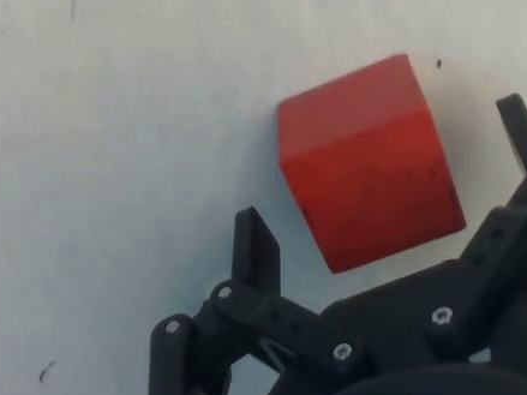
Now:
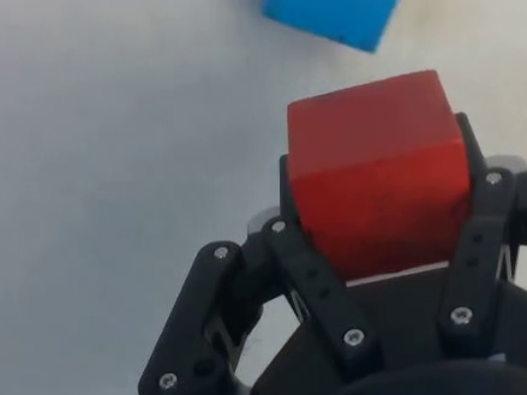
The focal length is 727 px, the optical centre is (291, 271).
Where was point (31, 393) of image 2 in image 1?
out of view
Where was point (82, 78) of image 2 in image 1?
out of view
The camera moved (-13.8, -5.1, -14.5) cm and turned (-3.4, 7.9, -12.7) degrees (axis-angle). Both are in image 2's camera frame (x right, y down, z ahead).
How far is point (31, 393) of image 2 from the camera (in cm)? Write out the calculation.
Same point in image 1: out of view, so can't triangulate
Depth by eye ≈ 49.8 cm
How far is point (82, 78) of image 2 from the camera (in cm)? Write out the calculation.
Same point in image 1: out of view, so can't triangulate
Depth by eye ≈ 35.9 cm
